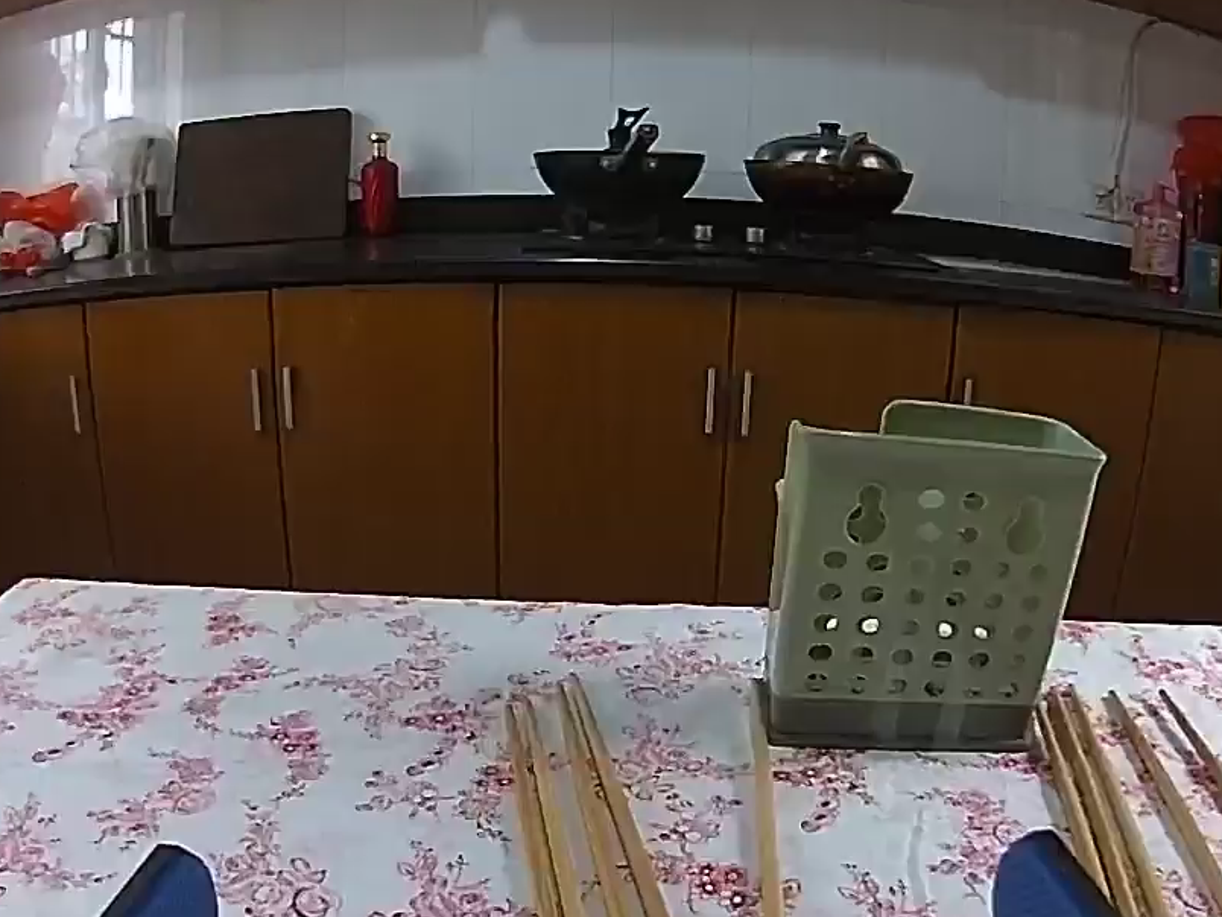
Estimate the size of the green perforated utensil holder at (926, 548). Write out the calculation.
Real size ≈ 15.2 cm
Edges: (914, 746), (949, 404)
Apparent size = √((949 − 914)² + (746 − 404)²) = 344 px
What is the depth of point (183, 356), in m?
1.445
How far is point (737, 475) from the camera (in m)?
1.529
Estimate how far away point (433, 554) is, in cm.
158.7
